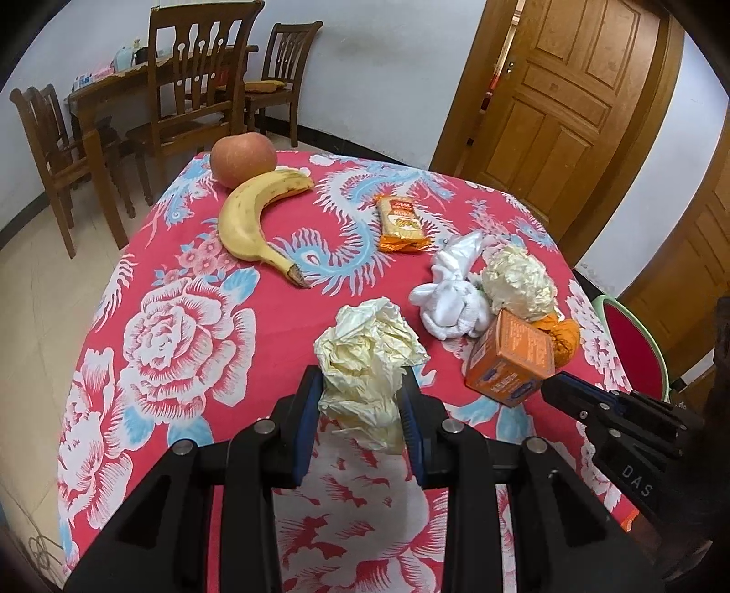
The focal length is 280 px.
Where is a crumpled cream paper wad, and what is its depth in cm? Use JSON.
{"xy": [370, 351], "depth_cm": 9.6}
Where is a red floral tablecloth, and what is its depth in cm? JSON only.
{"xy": [183, 347], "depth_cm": 16.3}
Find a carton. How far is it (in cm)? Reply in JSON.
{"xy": [507, 361], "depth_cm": 15.9}
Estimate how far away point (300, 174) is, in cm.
27.9
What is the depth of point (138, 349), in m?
0.152
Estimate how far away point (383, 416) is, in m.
0.090
